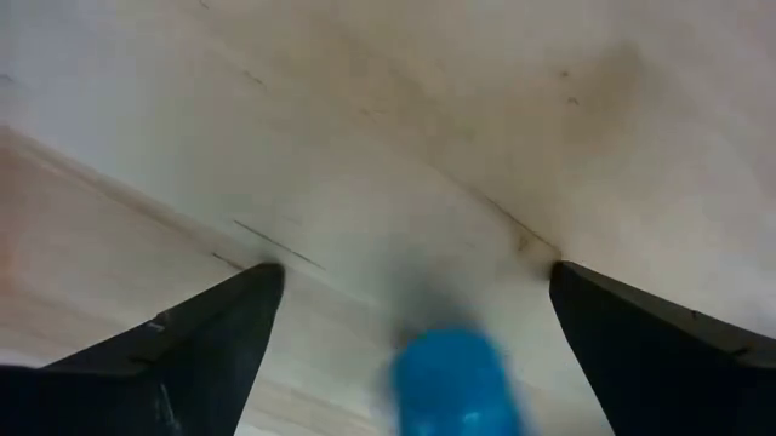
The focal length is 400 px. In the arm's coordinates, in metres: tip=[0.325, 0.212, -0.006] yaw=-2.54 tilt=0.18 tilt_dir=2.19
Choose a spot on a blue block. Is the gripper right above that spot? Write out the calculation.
Blue block: pixel (451, 382)
Spot straight below the gripper: (424, 275)
Error right in the image: about 0.007 m
Error up in the image: about -0.025 m
Image right, in the arm's axes = (cos(yaw), sin(yaw)) = (cos(-2.54), sin(-2.54)) = (-0.824, -0.566)
Image up, in the arm's axes = (-sin(yaw), cos(yaw)) = (0.566, -0.824)
Move = error right * image right + error up * image up = 0.007 * (-0.824, -0.566) + (-0.025) * (0.566, -0.824) = (-0.020, 0.017) m
Target = tip + move = (0.325, 0.212) + (-0.020, 0.017) = (0.305, 0.229) m
Length of the move = sqrt((-0.020)^2 + 0.017^2) = 0.026 m
Lined up (within 0.02 m)? 0.026 >= 0.02, so no
